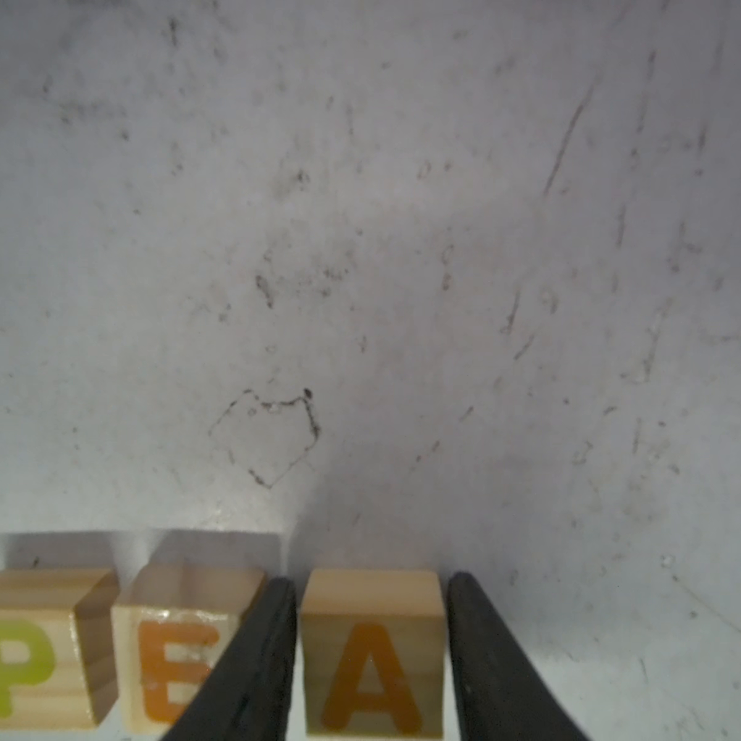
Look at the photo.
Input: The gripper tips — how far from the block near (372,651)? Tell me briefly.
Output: 0.011 metres away.
